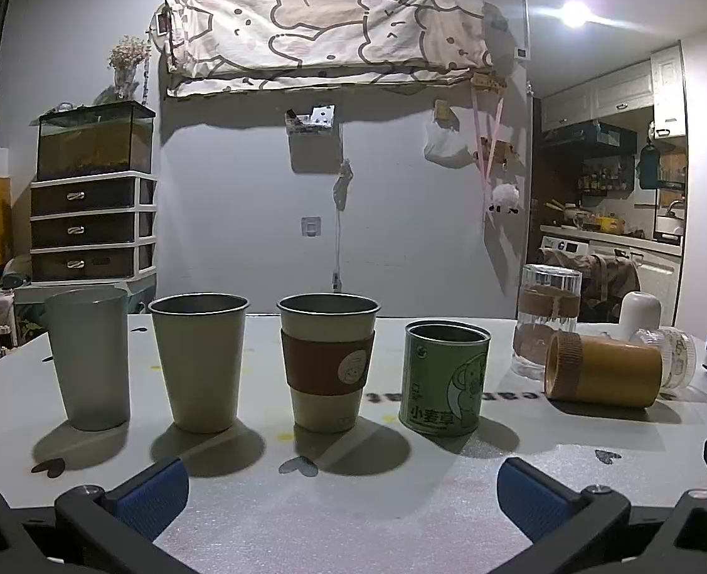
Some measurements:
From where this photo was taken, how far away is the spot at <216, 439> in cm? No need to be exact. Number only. 35
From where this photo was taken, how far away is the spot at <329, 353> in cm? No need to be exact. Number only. 35
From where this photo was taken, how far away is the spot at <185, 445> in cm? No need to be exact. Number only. 33
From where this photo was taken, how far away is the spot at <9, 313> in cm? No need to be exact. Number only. 98
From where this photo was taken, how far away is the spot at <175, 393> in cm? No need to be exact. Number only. 35
